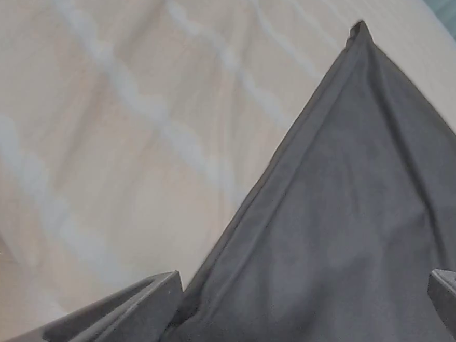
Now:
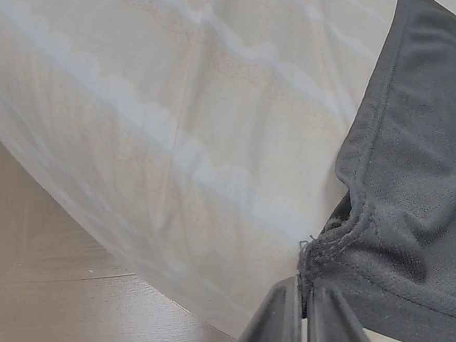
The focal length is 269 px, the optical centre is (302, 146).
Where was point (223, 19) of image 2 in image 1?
[125, 59]
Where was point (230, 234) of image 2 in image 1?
[86, 290]
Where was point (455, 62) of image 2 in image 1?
[376, 126]
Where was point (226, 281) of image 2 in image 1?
hidden
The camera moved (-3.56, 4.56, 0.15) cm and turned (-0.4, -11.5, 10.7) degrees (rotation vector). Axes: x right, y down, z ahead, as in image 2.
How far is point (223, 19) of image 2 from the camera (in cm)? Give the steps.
In image 1: (125, 59)
Lens distortion: too large to triangulate
Estimated depth ≈ 16.2 cm
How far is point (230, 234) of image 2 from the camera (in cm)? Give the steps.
In image 1: (86, 290)
Lens distortion: too large to triangulate
Estimated depth ≈ 11.5 cm
